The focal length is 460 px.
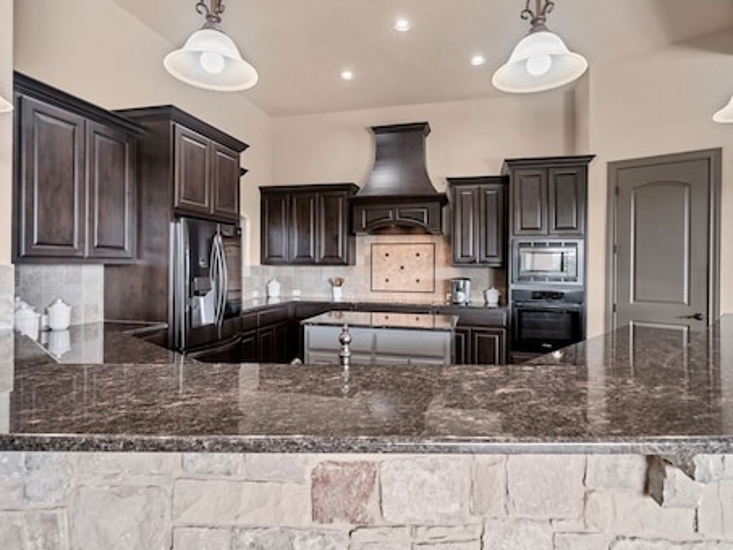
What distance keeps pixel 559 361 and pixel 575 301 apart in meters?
3.05

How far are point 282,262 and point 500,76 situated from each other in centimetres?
409

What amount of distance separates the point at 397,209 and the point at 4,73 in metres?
3.80

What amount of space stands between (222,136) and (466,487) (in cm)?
353

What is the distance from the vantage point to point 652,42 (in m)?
4.12

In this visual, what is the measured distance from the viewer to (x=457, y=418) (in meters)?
0.81

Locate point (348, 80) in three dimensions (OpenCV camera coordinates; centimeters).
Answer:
(-19, -210, 498)

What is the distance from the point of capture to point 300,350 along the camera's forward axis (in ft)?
17.7

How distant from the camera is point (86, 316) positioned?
3.20 meters

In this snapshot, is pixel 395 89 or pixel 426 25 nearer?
pixel 426 25

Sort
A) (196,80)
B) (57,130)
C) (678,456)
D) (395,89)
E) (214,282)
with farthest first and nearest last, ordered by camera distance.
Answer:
(395,89)
(214,282)
(57,130)
(196,80)
(678,456)

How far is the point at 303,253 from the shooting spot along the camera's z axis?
5.70 meters

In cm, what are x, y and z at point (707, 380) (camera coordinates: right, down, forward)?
(77, 24, 106)

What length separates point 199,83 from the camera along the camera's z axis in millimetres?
2063

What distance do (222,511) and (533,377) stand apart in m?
0.73

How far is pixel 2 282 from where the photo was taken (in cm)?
226

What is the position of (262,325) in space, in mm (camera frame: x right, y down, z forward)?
(-1036, 508, 4645)

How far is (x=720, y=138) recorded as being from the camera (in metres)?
3.89

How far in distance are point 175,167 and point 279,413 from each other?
9.39ft

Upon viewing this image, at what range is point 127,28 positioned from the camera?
3.67m

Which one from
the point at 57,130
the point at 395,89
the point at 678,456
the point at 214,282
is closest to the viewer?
the point at 678,456

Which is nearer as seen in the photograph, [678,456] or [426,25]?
[678,456]

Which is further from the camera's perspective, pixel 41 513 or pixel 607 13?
pixel 607 13
